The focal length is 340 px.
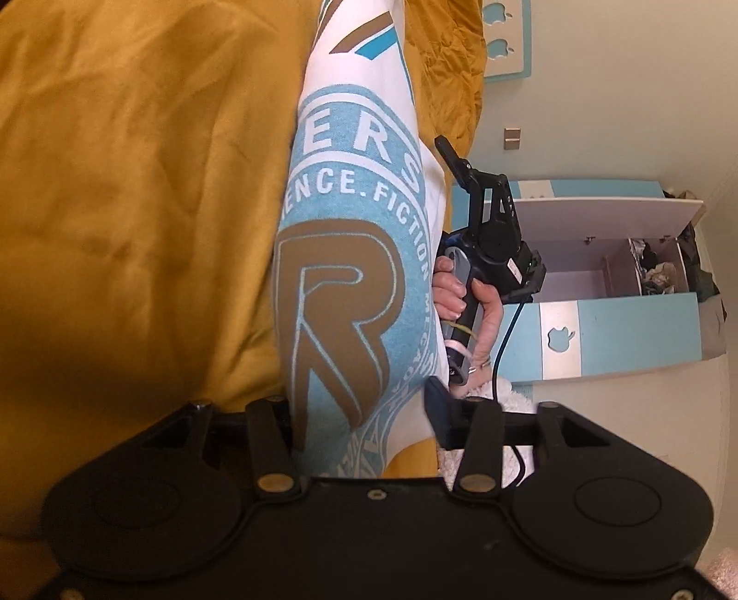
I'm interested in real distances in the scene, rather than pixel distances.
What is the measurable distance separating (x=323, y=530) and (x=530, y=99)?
1.721 meters

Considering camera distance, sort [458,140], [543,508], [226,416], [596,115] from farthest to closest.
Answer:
[596,115] → [458,140] → [226,416] → [543,508]

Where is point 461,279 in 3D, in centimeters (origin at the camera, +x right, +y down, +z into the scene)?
(7.2, -2.1, 30.1)

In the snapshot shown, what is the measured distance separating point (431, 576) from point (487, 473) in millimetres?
28

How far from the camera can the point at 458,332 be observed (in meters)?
0.298

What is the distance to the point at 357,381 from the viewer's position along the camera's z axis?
0.309 ft

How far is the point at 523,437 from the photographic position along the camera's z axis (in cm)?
8.6

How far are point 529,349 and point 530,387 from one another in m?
0.319

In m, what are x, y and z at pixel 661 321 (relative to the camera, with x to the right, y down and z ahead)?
(1.512, 0.096, 1.381)

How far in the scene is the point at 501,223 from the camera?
0.273 m

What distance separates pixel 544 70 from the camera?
1.097 metres

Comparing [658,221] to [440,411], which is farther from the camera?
[658,221]

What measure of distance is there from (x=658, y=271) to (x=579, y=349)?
739 mm

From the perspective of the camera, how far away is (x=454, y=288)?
0.294 m

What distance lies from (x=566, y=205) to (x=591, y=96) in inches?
22.61

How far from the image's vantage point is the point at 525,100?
4.240 feet

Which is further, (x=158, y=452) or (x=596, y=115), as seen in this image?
(x=596, y=115)

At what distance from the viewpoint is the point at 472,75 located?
35.66 inches

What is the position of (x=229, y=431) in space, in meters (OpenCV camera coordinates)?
(-0.041, 0.035, 0.083)

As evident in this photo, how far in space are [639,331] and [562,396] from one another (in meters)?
0.624

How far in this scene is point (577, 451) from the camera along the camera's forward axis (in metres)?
0.064

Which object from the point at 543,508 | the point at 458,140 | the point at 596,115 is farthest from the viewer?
the point at 596,115

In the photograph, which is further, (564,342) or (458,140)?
(564,342)
